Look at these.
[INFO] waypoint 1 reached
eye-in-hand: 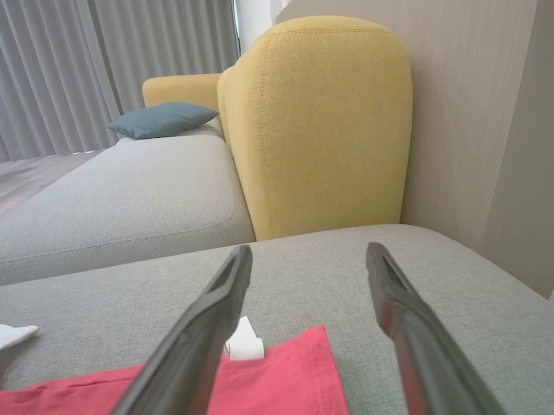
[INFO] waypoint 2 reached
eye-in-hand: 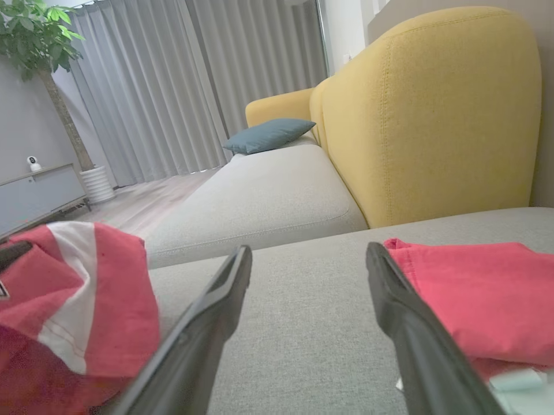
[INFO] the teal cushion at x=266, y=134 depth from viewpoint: 173.2 cm
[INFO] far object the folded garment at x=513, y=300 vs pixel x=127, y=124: pixel x=127, y=124
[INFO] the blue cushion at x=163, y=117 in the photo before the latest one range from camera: 159.9 cm
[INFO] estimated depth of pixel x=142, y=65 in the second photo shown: 358.7 cm
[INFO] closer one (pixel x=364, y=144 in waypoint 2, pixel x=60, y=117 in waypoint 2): pixel x=364, y=144 in waypoint 2
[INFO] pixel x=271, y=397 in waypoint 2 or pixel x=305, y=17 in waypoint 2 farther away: pixel x=305, y=17 in waypoint 2
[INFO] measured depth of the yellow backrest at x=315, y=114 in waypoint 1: 46.7 cm
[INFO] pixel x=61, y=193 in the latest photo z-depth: 270.9 cm
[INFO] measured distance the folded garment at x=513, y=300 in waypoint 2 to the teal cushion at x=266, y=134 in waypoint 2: 164.7 cm
